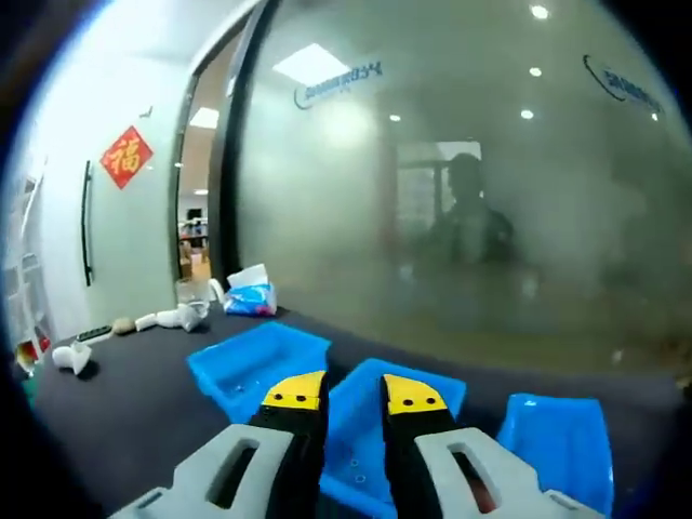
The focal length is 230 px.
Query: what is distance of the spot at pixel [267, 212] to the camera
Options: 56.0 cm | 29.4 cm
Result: 56.0 cm
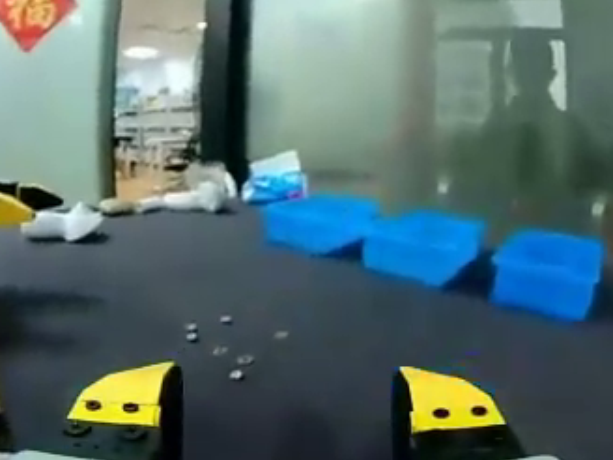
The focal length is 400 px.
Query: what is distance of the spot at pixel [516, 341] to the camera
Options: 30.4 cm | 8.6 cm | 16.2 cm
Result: 30.4 cm
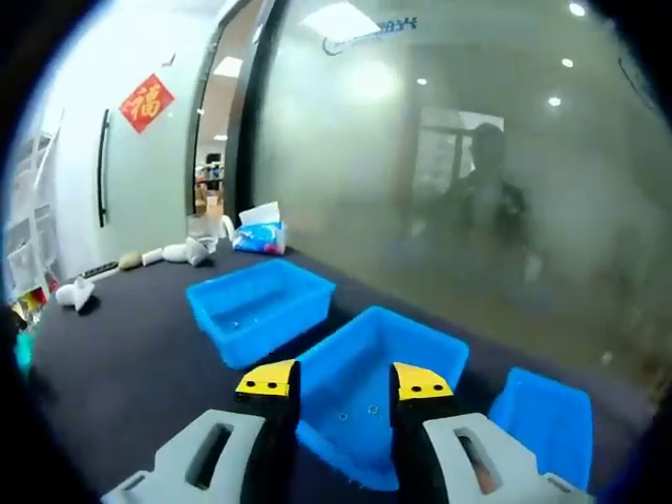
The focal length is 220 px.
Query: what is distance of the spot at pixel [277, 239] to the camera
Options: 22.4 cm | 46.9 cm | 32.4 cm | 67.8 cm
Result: 46.9 cm
